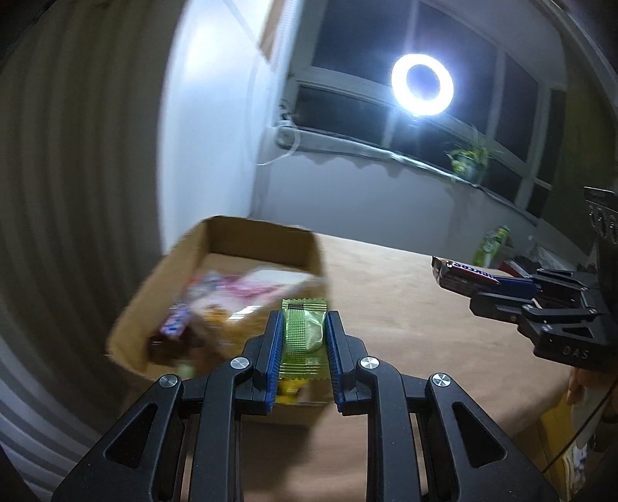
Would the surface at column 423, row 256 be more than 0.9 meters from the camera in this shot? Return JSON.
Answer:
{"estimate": false}
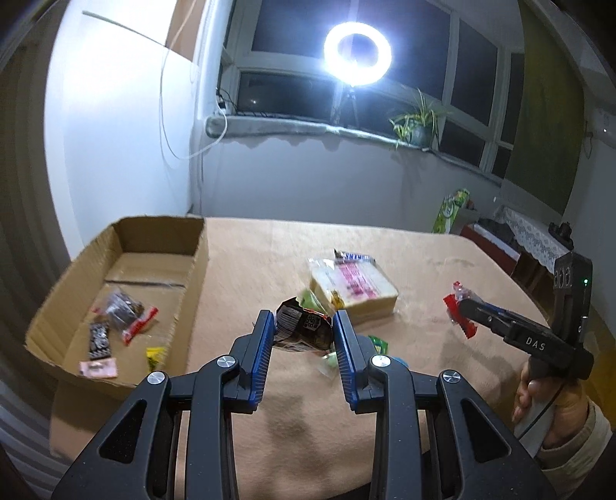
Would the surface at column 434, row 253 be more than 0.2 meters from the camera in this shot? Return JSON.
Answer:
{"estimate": true}
